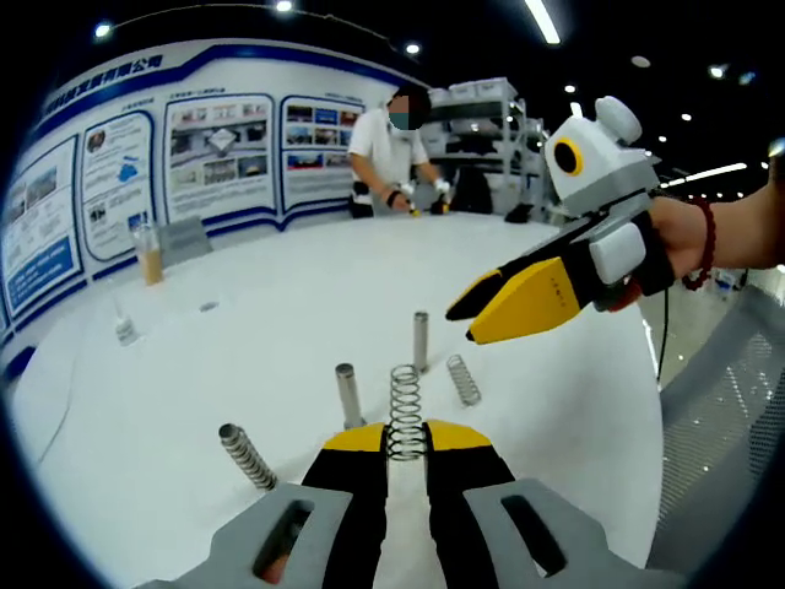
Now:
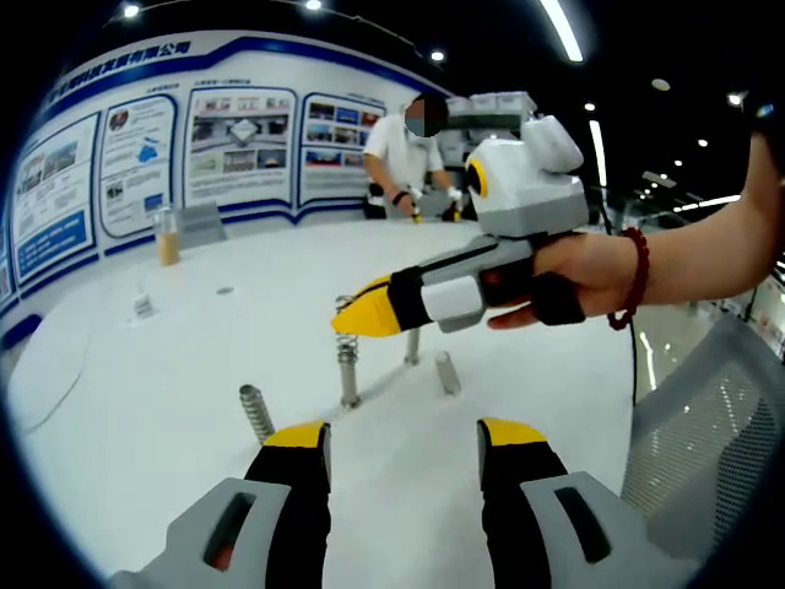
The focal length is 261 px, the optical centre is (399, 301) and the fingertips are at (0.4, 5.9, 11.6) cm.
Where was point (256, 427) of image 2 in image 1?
[247, 471]
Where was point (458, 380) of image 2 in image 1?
[476, 387]
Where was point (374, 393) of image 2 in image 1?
[382, 411]
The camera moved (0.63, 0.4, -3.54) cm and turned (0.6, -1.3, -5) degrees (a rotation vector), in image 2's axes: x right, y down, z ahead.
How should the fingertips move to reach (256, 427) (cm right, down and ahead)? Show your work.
In image 1: (247, 471)
Lens distortion: too large to triangulate
Depth by eye ≈ 14.8 cm
Right of the camera ≈ -10.0 cm
Down from the camera ≈ 8.9 cm
From the fingertips = (right, down, depth) - fingertips = (-10.0, 8.9, 14.8) - (0.4, 5.9, 11.6) = (-10.4, 3.0, 3.2) cm
Between the fingers? no
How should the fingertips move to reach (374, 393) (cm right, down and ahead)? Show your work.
In image 1: (382, 411)
Lens distortion: too large to triangulate
Depth by eye ≈ 22.8 cm
Right of the camera ≈ -2.2 cm
Down from the camera ≈ 8.5 cm
From the fingertips = (right, down, depth) - fingertips = (-2.2, 8.5, 22.8) - (0.4, 5.9, 11.6) = (-2.6, 2.6, 11.2) cm
Between the fingers? no
